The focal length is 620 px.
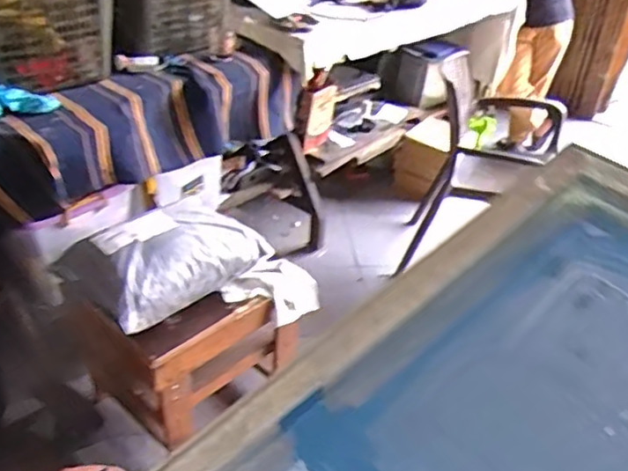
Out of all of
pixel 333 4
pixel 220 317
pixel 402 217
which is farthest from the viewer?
pixel 402 217

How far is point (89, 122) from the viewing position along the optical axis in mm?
1452

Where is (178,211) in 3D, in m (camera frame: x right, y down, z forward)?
(-0.350, -0.061, 1.577)

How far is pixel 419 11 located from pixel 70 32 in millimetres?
1466

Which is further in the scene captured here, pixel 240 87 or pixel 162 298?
pixel 240 87

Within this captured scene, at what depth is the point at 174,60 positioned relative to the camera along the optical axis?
5.819 ft

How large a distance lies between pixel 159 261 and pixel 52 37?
0.605m

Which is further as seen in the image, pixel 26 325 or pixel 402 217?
pixel 402 217

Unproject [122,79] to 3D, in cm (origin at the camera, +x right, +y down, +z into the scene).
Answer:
(-51.4, -41.7, 165.2)

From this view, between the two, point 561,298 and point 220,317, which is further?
point 220,317

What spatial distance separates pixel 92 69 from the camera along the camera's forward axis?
1.603 m

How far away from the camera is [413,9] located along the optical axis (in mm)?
2422

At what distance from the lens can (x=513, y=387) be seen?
550mm

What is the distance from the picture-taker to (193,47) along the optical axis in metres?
1.891

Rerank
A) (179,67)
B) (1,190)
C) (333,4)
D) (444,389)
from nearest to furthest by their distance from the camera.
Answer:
(444,389)
(1,190)
(179,67)
(333,4)

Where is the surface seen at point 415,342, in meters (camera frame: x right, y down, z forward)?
(0.097, 0.103, 0.590)

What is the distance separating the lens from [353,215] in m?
2.825

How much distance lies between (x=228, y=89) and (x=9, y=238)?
72.8 cm

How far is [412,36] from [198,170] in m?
1.020

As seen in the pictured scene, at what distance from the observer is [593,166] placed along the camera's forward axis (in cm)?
69.8

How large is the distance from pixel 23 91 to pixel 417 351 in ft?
4.149

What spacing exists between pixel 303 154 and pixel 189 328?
3.657 feet

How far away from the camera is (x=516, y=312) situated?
23.60 inches
